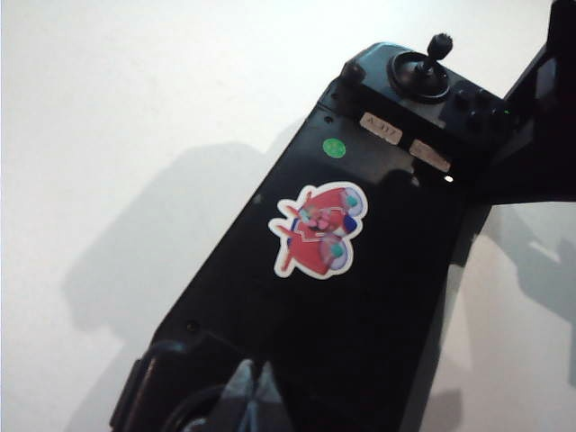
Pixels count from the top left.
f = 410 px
How far in front of the end effector tip, along its axis, is the red-and-white sticker?
2.6 inches
What left-right and up-down translation of the end effector aligns it with the red-and-white sticker, leaving depth alone?
right 0.7 inches, up 0.1 inches
